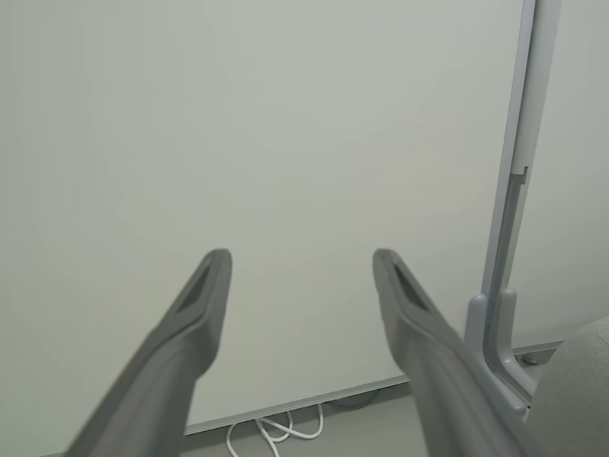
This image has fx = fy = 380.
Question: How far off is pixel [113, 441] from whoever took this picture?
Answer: approx. 56mm

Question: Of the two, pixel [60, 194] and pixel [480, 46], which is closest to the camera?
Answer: pixel [60, 194]

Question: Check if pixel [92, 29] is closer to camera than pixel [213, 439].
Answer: yes

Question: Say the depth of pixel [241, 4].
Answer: approx. 497mm

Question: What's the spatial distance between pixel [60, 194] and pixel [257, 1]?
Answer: approx. 373mm

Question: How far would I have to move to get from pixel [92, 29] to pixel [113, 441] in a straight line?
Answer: approx. 548mm

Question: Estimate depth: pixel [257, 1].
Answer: approx. 501mm

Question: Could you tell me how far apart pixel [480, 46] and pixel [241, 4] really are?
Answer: approx. 390mm

